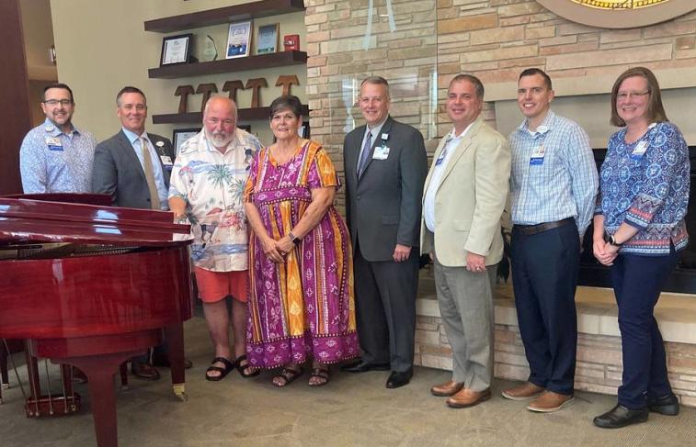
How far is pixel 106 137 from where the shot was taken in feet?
19.6

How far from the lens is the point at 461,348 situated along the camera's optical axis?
3.26 metres

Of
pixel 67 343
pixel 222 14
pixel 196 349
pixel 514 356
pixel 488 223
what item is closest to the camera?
pixel 67 343

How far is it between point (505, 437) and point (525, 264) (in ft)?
2.51

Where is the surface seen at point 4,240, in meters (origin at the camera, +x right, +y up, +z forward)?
(-1.45, -0.07, 2.76)

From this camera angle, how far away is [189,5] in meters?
6.11

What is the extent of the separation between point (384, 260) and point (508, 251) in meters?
0.71

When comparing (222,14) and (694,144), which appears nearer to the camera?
(694,144)

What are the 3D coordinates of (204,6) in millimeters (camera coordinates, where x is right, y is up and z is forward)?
(-1292, 1951, 6021)

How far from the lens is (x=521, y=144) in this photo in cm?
303

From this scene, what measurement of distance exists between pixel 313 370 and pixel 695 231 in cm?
215

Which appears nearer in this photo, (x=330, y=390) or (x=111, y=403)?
(x=111, y=403)

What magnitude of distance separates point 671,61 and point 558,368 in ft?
5.43

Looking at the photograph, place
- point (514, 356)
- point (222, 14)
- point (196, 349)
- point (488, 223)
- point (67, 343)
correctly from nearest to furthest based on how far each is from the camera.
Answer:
point (67, 343), point (488, 223), point (514, 356), point (196, 349), point (222, 14)

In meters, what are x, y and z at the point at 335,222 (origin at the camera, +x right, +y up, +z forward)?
(-0.07, 0.00, 3.44)

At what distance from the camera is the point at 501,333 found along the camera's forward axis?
351 centimetres

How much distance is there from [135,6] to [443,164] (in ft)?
14.3

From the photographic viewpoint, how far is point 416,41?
4035mm

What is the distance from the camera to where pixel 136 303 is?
2289 mm

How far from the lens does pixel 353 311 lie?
3.50m

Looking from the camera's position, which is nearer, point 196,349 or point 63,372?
point 63,372

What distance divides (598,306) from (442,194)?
1.05 meters

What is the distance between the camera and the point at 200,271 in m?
3.60
